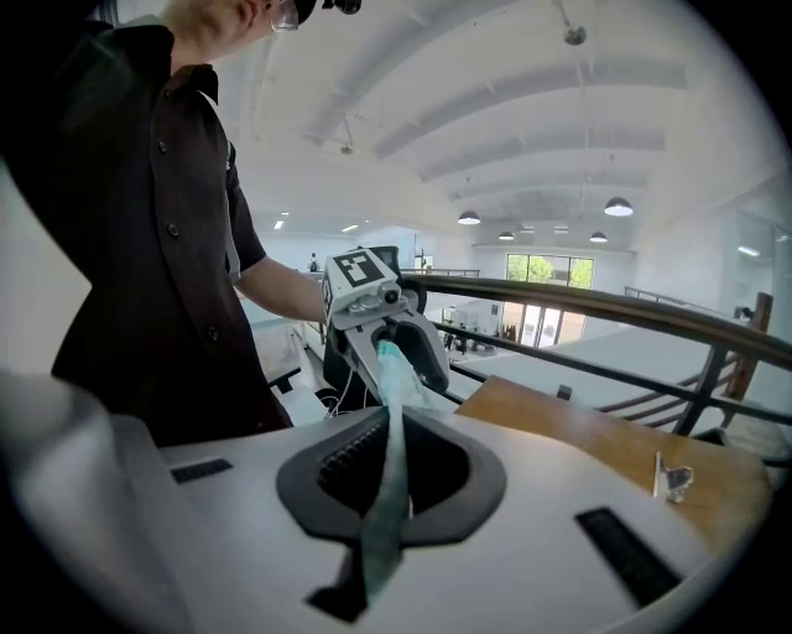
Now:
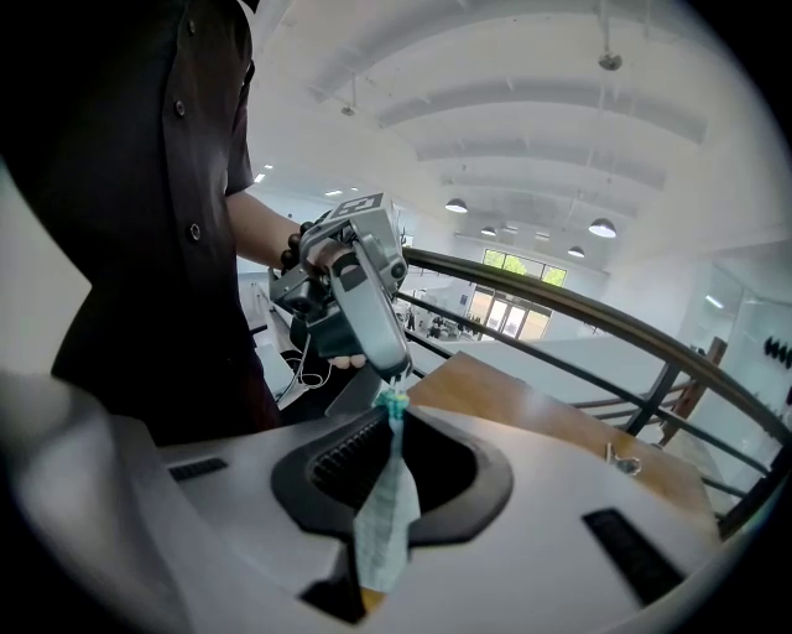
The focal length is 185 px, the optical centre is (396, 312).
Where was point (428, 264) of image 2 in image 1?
[444, 288]
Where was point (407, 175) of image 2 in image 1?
[415, 198]
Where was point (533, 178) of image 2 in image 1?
[538, 174]
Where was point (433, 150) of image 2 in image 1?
[434, 169]
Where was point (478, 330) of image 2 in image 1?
[506, 346]
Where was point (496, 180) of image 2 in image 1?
[502, 184]
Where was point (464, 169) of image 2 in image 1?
[468, 180]
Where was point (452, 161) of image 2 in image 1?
[455, 176]
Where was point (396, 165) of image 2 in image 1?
[403, 191]
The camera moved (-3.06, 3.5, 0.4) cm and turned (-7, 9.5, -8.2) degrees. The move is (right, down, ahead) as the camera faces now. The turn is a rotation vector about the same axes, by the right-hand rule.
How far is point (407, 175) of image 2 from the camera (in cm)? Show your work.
In image 1: (415, 198)
Lens distortion: too large to triangulate
Estimated depth ~ 435.3 cm
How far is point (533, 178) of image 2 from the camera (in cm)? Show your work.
In image 1: (538, 174)
Lens distortion: too large to triangulate
Estimated depth ~ 317.3 cm
